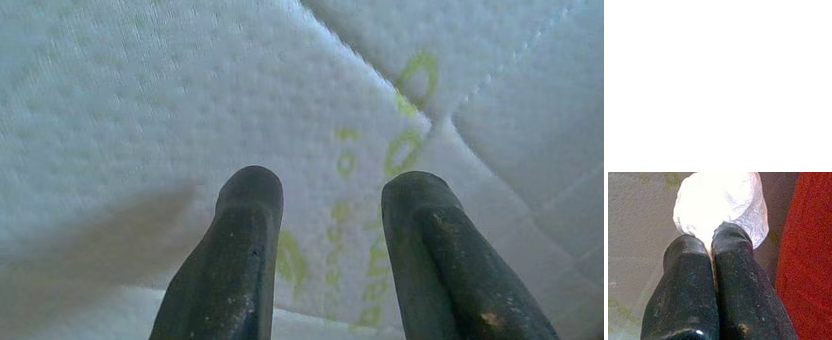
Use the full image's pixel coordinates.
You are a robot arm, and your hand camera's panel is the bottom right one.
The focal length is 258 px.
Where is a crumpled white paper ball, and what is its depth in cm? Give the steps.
Pixel: (721, 201)
Edges: (673, 208), (764, 198)
Span in the image = sqrt((764 - 673)^2 + (208 - 198)^2) = 92 px
Physical span: about 3.8 cm
Distance from the camera = focal length * physical span / span in the image = 258 * 3.8 / 92 = 10.7 cm
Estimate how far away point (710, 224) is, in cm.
9.4
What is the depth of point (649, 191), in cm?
24.4
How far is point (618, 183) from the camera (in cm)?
22.9
